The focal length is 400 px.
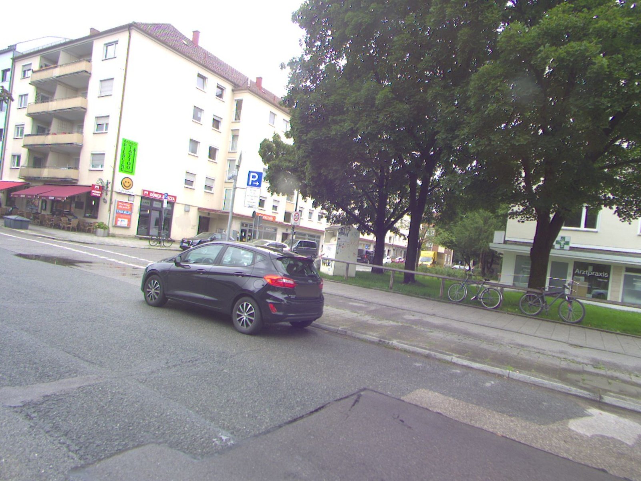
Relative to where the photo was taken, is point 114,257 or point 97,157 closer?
point 114,257

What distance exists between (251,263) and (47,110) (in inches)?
1477

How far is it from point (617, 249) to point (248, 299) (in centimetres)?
2428

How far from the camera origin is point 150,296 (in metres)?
8.10

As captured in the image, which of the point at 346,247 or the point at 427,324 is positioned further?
the point at 346,247

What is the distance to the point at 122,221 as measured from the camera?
30.4m

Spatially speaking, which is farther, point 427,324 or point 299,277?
point 427,324

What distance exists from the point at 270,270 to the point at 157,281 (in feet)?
9.06

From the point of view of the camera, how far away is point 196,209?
35845 millimetres

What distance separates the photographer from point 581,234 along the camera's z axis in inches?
914

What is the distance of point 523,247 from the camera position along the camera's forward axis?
2418 cm

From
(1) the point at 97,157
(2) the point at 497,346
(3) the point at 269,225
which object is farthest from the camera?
(3) the point at 269,225

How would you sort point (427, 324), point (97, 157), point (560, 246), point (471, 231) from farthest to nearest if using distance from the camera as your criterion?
point (471, 231) → point (97, 157) → point (560, 246) → point (427, 324)

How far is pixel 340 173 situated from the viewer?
1635 cm

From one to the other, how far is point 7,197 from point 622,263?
50.7m

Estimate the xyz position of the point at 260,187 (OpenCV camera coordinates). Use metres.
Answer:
(-1.57, -1.33, 10.63)

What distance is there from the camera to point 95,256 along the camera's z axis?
16630 mm

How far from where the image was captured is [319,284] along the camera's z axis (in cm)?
726

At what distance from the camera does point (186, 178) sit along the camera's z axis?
3479 cm

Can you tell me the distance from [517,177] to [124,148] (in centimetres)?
2817

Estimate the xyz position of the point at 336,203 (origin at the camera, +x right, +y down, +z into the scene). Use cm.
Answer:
(90, -189, 2140)

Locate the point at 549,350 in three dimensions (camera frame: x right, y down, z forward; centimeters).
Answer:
(461, 212, 762)

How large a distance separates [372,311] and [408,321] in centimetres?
104
